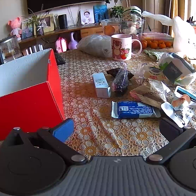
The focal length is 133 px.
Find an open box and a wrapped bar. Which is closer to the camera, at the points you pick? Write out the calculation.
Open box: pixel (21, 93), depth ≈ 17.1 cm
Wrapped bar: pixel (134, 110), depth ≈ 26.3 cm
Compare the depths: 17.1 < 26.3
Closer: open box
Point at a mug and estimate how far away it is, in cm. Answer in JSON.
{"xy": [121, 46], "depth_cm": 48.0}
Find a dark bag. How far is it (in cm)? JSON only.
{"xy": [121, 80], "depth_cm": 31.2}
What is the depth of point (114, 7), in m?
1.63
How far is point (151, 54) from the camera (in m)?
0.56
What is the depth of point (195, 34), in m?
0.57
